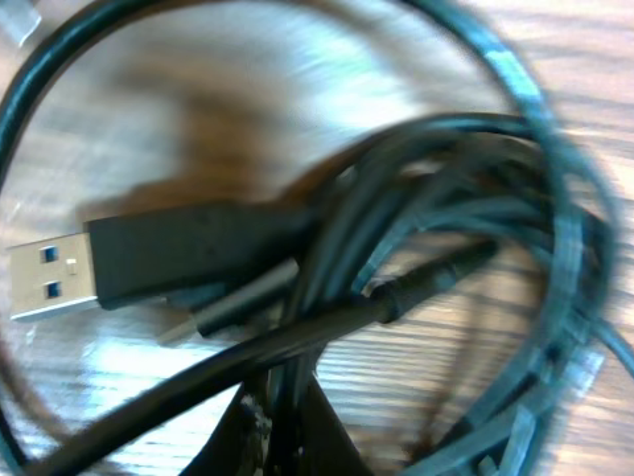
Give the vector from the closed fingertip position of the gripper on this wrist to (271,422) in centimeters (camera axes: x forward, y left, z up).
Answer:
(-2.0, 0.1, 0.1)

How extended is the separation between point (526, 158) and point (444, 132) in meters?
0.020

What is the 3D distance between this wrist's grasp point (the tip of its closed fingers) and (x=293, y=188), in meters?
0.046

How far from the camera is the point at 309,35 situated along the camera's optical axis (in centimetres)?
9.1

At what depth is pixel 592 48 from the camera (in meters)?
0.103

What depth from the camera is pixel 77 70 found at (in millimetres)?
84

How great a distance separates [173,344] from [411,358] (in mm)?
62

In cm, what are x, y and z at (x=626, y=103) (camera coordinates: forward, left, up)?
(10.8, -7.5, 3.3)

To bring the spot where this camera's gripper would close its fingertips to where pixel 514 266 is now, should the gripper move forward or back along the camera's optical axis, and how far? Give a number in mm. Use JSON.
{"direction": "forward", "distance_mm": 20}

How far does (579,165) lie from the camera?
4.32 inches

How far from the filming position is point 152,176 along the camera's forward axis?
0.303 ft

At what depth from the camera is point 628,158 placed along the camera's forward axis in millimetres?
112

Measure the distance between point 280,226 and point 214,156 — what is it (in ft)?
0.071

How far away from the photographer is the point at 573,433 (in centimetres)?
13.4

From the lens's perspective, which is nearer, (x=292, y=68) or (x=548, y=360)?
(x=292, y=68)

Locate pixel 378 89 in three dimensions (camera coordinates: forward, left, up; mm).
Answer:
(97, -13, 33)

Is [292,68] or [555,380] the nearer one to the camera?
[292,68]

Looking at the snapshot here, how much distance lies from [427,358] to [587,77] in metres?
0.079

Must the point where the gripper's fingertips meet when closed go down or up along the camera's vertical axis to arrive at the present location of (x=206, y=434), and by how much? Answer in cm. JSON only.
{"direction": "down", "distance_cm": 1.8}

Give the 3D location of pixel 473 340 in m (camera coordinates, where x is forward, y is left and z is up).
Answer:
(0.119, -0.042, -0.028)

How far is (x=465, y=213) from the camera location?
10.2 centimetres

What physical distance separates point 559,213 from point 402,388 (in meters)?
0.059

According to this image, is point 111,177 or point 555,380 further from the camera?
point 555,380

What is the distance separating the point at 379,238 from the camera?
0.095m

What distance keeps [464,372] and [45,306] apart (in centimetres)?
10.6
